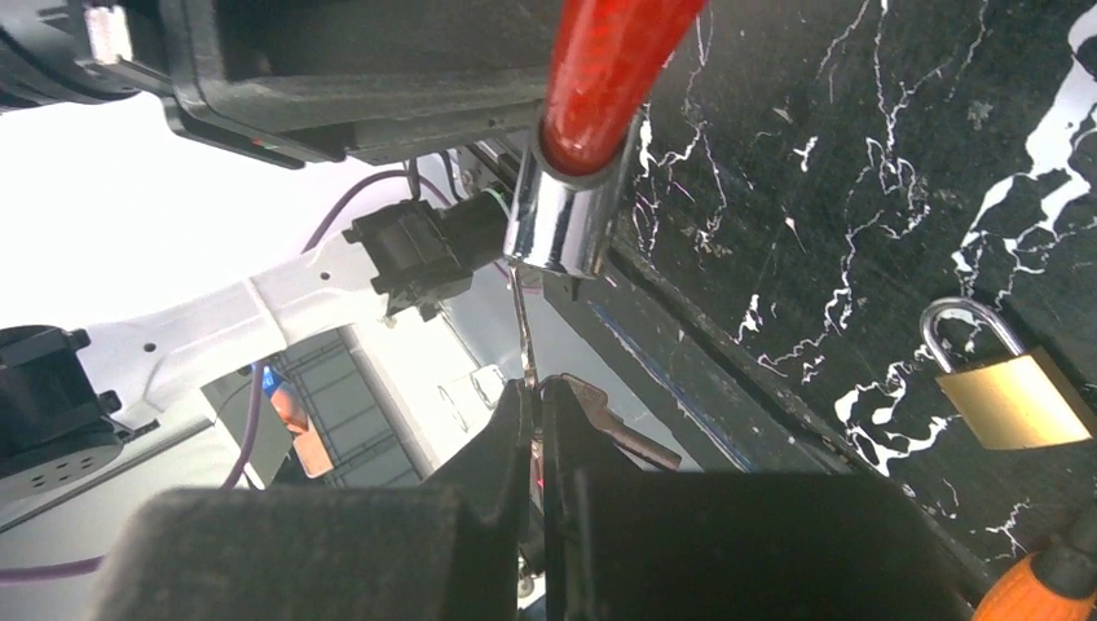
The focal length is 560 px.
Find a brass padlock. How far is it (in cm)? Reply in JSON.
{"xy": [1014, 397], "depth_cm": 18.8}
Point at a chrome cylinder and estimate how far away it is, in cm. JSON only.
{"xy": [565, 206], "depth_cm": 12.0}
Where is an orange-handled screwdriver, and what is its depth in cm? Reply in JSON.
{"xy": [1045, 591], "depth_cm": 20.5}
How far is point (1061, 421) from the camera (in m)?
0.179
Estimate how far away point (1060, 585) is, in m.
0.201
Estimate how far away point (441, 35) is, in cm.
11.1
